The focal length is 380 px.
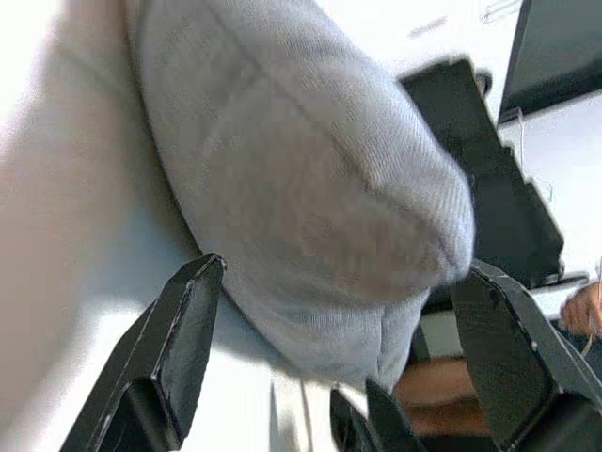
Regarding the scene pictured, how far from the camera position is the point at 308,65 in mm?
103

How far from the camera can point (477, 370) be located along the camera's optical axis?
0.292 feet

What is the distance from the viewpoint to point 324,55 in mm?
105

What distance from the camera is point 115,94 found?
16.1 cm

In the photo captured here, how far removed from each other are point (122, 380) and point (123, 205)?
9.9 cm

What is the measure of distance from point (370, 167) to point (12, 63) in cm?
12.6

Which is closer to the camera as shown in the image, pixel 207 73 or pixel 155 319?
pixel 155 319

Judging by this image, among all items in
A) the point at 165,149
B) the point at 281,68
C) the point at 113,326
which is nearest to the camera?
the point at 281,68

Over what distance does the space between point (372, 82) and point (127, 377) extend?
85 mm

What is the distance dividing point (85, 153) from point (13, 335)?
6.9 cm

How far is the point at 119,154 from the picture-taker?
6.08 inches

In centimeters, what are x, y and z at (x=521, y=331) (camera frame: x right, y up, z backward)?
(4.2, -2.1, -7.4)

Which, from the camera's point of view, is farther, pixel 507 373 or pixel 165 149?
pixel 165 149

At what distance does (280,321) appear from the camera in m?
0.175

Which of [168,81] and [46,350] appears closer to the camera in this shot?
[46,350]

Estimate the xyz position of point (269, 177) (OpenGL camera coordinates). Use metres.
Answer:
(-0.010, 0.013, -0.108)

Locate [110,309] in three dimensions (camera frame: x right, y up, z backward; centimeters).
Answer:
(-6.7, -2.9, -13.2)

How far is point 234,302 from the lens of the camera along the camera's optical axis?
20.8cm

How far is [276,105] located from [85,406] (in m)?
0.078

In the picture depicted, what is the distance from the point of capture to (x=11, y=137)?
117 millimetres

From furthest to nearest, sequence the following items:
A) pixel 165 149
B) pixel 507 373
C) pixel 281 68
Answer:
pixel 165 149 → pixel 281 68 → pixel 507 373

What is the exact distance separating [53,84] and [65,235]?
0.188 ft

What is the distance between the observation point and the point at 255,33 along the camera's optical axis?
0.120 m
